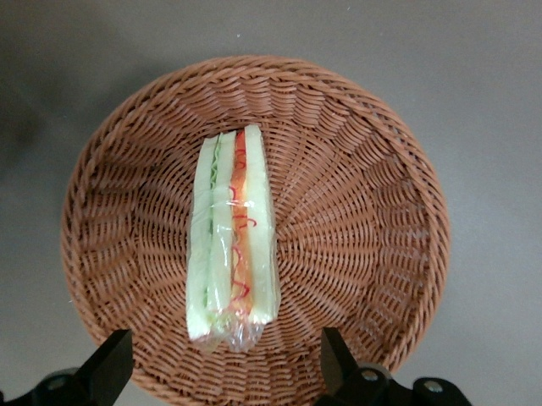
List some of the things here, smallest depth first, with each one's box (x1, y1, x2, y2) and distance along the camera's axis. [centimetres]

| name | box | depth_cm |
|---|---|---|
| wrapped sandwich | [186, 125, 280, 351] | 17.7 |
| brown wicker basket | [62, 56, 449, 405] | 28.0 |

